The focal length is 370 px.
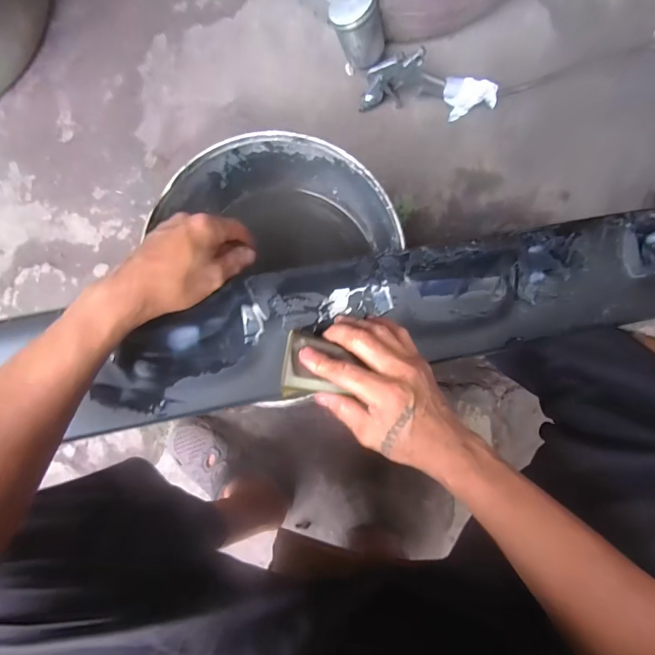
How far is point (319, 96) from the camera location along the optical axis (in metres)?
0.80

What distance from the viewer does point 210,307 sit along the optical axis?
1.144 feet

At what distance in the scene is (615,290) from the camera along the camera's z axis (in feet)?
1.48

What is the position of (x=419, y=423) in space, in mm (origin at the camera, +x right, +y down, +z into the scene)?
(75, 80, 305)

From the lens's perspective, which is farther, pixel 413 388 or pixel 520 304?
pixel 520 304

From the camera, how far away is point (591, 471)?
34.0cm

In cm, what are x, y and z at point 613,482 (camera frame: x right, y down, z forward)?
(24.8, 13.6, 32.9)

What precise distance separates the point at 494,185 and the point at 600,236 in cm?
39.8

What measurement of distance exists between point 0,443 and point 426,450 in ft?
1.00

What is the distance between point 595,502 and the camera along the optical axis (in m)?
0.33

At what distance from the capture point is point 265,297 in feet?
1.19

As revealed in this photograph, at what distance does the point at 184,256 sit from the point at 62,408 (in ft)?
0.48

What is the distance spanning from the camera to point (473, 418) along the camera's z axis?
725mm

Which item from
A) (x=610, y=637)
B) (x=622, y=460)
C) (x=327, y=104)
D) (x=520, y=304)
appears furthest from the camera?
(x=327, y=104)

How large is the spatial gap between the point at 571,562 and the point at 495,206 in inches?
26.38

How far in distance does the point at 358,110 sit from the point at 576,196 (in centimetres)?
47.4

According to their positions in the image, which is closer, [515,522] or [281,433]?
[515,522]

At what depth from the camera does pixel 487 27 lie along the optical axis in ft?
2.47

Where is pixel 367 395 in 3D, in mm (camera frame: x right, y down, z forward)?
(32, 57, 305)

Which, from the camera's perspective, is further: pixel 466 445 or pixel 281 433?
pixel 281 433

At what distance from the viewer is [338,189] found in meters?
0.51

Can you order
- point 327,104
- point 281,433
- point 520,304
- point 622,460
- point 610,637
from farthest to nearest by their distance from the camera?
point 327,104 > point 281,433 > point 520,304 > point 622,460 > point 610,637

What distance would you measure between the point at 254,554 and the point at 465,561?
45.9 centimetres
